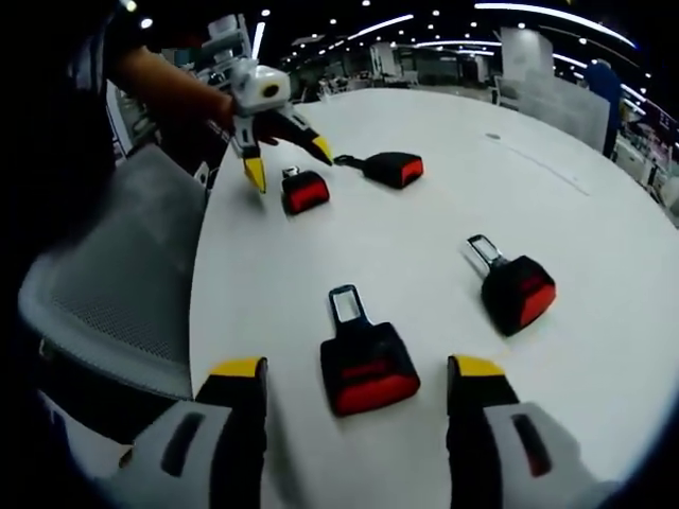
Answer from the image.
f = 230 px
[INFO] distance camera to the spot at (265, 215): 27.4 centimetres
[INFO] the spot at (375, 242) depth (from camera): 20.4 centimetres
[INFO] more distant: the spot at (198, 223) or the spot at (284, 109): the spot at (198, 223)
